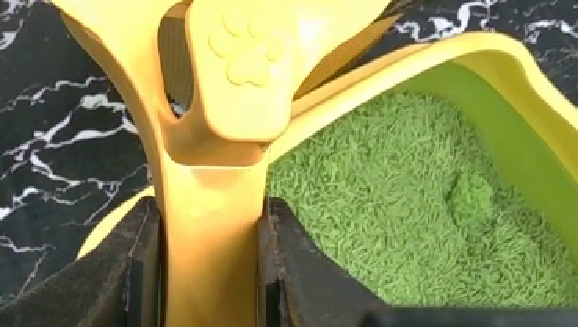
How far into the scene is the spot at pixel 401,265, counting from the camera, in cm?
52.1 centimeters
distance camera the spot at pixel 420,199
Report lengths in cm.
55.2 centimeters
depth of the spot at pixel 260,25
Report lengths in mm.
115 millimeters
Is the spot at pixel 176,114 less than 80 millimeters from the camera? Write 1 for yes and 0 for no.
0
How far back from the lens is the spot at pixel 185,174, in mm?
124 millimeters
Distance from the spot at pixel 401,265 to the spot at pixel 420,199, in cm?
6.0 centimeters
